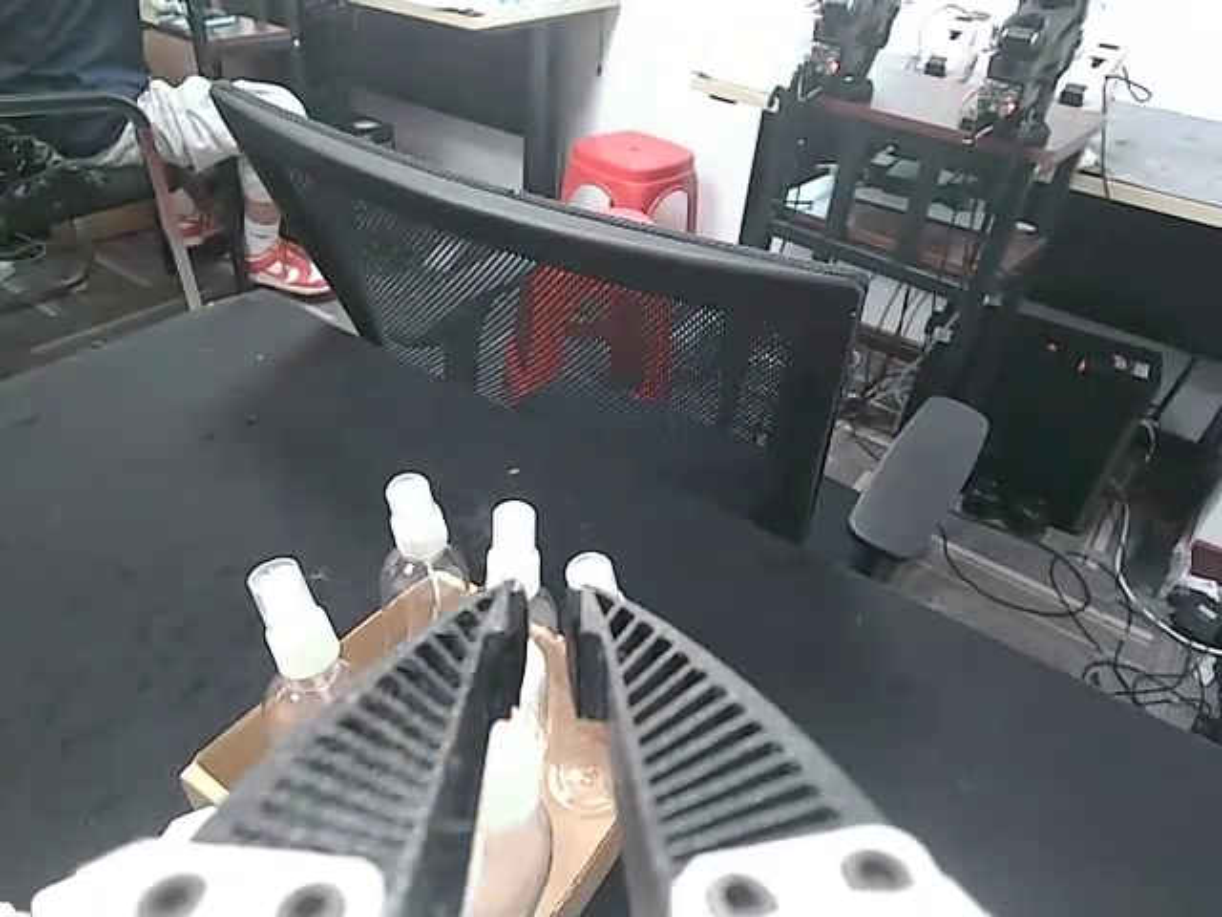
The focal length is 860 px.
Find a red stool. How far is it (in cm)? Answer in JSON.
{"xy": [631, 182], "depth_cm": 179.6}
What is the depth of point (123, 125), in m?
1.656
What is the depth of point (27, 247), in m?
2.015
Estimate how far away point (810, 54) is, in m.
1.043
